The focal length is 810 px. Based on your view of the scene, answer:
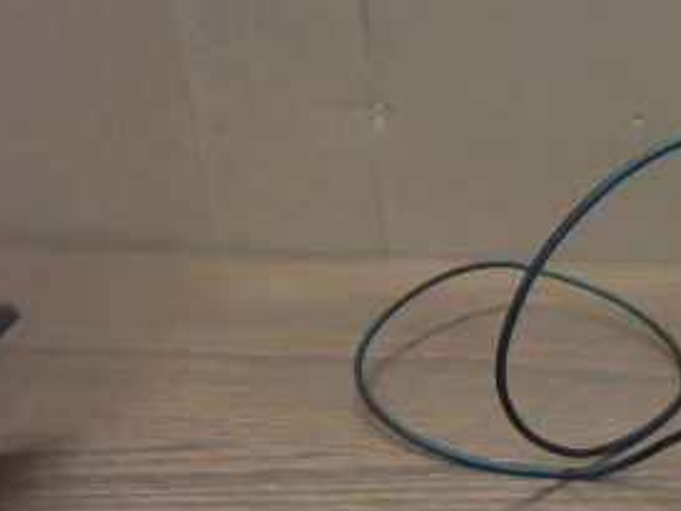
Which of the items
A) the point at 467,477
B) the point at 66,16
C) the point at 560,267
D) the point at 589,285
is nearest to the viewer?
the point at 467,477

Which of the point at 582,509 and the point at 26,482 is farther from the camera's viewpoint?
the point at 26,482

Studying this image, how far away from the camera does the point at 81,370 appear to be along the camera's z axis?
54.7 centimetres

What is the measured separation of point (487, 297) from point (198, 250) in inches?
10.39

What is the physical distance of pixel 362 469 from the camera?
0.41m

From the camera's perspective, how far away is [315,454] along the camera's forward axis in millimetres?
431

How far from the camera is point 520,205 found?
60.9 cm

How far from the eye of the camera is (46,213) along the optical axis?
29.56 inches

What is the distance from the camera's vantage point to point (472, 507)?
375mm

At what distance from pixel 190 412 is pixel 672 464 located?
0.27 meters

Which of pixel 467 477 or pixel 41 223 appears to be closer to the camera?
pixel 467 477

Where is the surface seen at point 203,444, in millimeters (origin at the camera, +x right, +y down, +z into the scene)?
(-71, 102, 452)

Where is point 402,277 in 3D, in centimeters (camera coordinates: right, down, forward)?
(5.0, 1.7, 62.2)

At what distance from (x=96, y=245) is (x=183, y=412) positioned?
0.998 feet

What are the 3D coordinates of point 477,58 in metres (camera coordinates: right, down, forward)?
(0.099, -0.141, 0.576)

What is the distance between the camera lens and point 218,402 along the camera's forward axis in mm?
491

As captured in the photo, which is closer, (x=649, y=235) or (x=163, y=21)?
(x=649, y=235)

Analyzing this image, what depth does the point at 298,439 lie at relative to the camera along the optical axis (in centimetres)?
44.5

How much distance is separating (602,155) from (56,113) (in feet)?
1.43

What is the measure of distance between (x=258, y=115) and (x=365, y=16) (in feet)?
0.39

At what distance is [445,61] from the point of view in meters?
0.58

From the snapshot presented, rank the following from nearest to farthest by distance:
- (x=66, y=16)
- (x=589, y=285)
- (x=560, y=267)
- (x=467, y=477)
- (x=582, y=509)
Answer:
(x=582, y=509)
(x=467, y=477)
(x=589, y=285)
(x=560, y=267)
(x=66, y=16)

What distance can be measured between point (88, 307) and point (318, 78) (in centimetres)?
23.7
